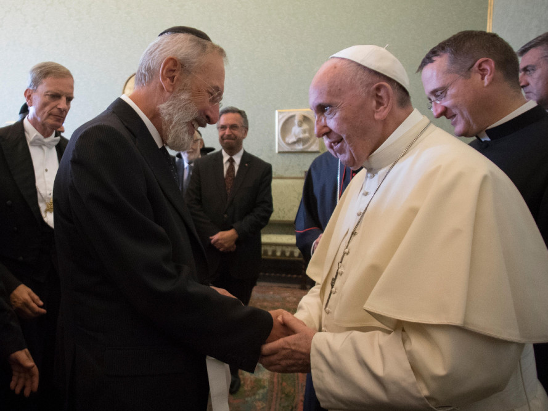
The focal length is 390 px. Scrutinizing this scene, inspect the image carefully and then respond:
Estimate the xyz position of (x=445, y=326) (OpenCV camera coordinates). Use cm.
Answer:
(42, 30, 95)

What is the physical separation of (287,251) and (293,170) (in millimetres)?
1471

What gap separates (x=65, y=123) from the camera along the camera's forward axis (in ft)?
24.4

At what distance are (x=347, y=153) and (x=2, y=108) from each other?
8444 mm

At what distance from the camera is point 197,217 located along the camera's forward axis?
3.65m

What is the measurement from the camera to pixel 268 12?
651cm

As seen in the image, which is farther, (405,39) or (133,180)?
(405,39)

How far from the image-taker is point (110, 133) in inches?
47.0

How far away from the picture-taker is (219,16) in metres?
6.69

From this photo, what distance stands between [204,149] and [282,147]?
150 cm

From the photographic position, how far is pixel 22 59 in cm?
746

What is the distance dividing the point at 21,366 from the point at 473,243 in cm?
190

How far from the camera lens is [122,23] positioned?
7.07m

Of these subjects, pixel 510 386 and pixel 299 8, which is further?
pixel 299 8

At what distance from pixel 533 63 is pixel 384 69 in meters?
1.84

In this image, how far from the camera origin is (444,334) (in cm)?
94

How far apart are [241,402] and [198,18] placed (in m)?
6.21

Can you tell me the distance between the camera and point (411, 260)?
102cm

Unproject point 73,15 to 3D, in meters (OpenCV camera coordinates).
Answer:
(-3.68, -3.50, 7.24)

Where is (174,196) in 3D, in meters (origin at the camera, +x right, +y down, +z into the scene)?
(-0.35, -0.03, 1.39)

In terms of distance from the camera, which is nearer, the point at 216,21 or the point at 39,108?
the point at 39,108

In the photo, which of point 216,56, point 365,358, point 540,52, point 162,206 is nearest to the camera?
point 365,358

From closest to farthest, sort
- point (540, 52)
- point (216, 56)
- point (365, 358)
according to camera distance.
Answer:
1. point (365, 358)
2. point (216, 56)
3. point (540, 52)
